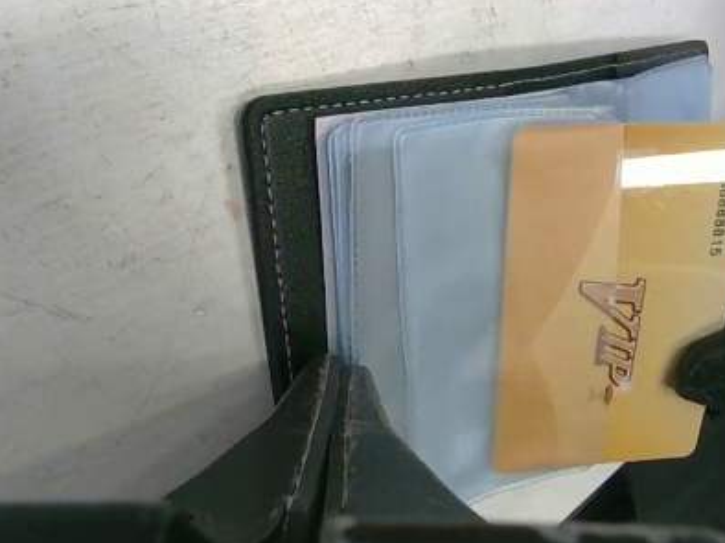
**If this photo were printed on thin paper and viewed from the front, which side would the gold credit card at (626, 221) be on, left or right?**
right

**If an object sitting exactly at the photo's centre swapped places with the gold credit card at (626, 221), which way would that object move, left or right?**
right

